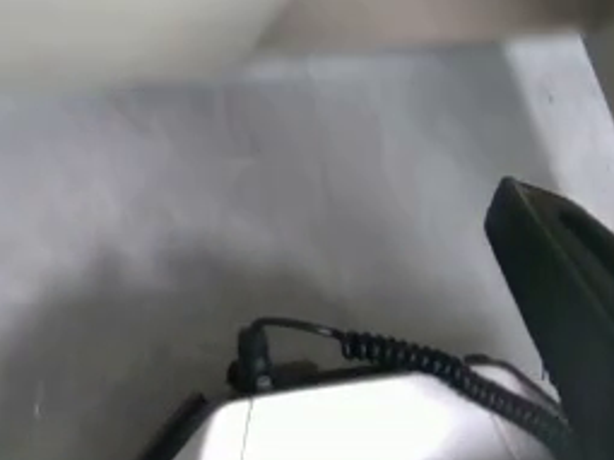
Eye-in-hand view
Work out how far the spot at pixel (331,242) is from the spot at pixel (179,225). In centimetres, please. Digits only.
16.5
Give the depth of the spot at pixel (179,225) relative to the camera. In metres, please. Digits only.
0.794
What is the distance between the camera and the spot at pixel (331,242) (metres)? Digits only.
0.854
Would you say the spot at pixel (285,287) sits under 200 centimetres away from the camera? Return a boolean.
true
